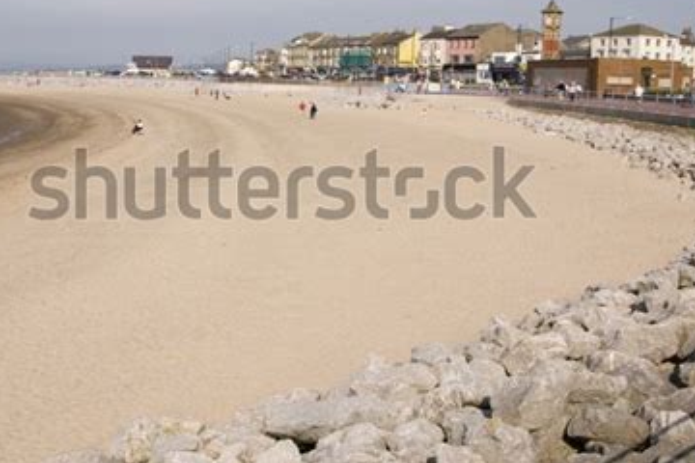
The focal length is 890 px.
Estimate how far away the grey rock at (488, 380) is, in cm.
605.5
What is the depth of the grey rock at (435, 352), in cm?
706.8
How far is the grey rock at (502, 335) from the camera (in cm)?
735.5
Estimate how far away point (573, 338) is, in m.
6.699
